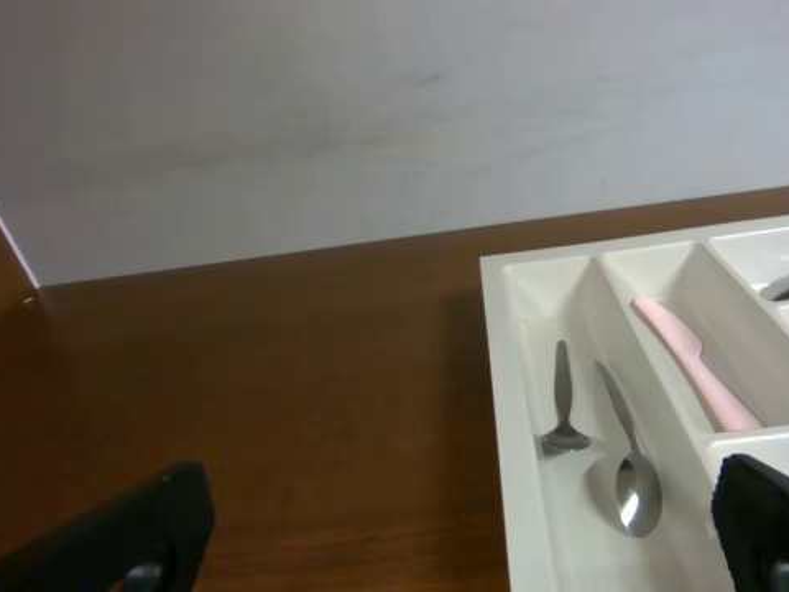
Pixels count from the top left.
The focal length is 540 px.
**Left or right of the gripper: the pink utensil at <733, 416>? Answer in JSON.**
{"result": "right"}

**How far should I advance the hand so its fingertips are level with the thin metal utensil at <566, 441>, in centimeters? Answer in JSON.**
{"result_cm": 17.3}

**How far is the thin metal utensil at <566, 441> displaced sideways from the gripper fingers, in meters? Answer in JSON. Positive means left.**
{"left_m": -0.059}

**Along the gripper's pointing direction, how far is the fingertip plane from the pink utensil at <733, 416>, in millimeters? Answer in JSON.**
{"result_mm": 173}

